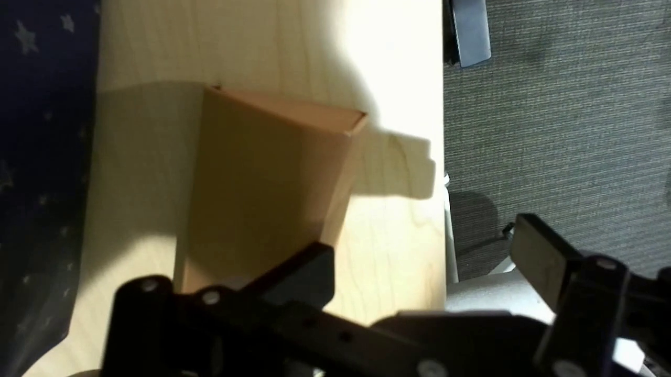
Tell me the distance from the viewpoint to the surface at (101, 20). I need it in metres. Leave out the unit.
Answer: 0.149
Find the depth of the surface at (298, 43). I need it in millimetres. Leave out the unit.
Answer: 167
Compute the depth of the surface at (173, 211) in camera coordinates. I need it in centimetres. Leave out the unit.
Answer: 18.3
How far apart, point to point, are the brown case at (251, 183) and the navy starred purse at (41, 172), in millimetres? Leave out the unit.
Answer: 70
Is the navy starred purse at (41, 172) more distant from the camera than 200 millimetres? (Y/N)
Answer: N.
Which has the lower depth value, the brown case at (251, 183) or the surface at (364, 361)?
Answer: surface at (364, 361)
